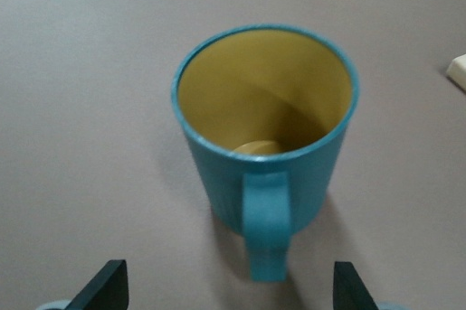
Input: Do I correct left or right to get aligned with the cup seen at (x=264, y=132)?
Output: That's right.
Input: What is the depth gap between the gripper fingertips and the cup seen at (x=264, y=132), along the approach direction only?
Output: That'd be 0.087 meters.
